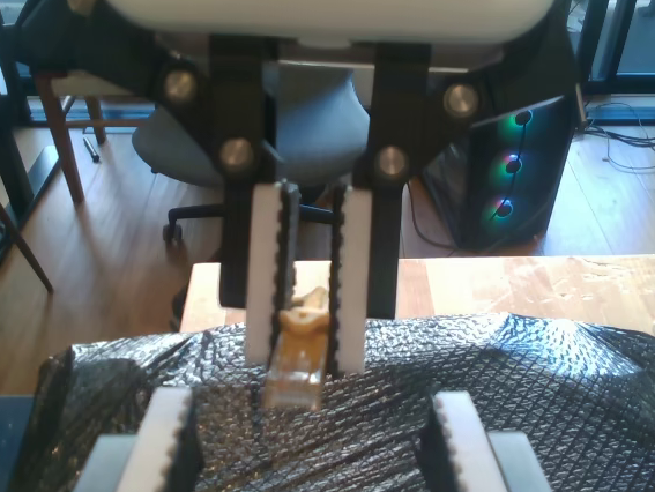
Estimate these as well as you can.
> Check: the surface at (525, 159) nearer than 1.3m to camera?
nope
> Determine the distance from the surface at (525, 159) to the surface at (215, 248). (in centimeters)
78.5
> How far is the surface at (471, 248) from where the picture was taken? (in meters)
1.798
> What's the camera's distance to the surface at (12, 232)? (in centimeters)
162.2
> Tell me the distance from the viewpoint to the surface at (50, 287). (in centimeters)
169.0
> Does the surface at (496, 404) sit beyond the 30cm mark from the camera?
yep
